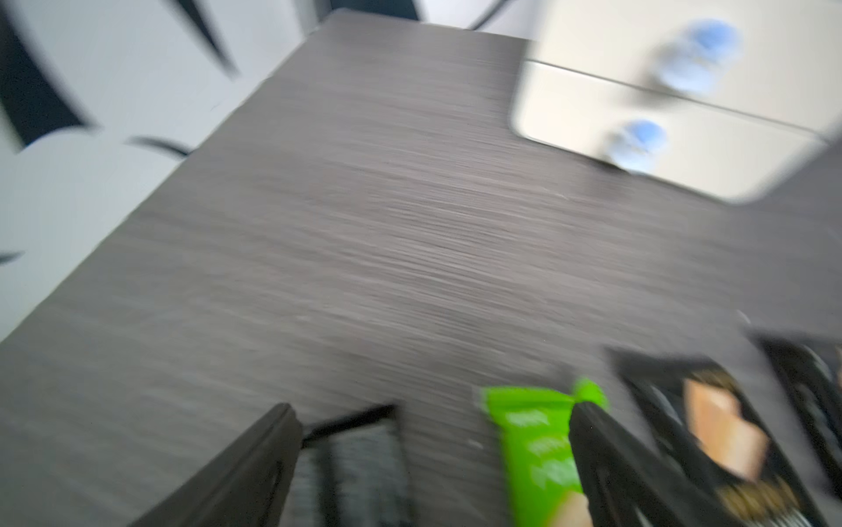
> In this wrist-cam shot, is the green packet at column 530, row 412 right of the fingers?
Yes
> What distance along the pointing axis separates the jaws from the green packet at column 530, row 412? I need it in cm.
It's 2.4 centimeters.
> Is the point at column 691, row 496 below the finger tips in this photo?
Yes.
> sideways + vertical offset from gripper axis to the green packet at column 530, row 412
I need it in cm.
Go 4.6 centimeters to the right and 2.7 centimeters down.
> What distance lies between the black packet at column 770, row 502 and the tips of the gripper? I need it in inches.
I'd put it at 5.5 inches.
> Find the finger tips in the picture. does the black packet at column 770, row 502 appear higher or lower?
The black packet at column 770, row 502 is lower in the picture.
